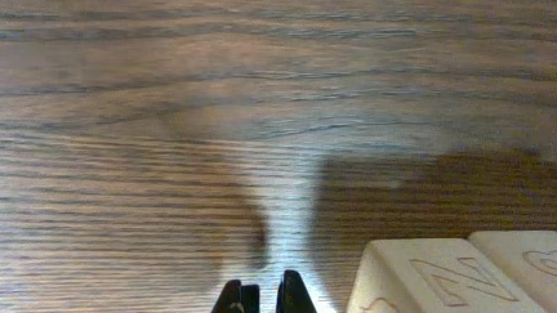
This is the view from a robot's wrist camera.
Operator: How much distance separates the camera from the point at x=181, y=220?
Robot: 0.093 m.
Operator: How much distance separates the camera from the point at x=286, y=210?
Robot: 0.099 m.
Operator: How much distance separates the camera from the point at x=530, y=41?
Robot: 0.097 m.
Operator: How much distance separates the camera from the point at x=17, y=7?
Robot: 0.068 m.
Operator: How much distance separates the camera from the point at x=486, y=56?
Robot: 0.096 m.
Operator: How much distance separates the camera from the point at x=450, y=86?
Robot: 0.097 m.
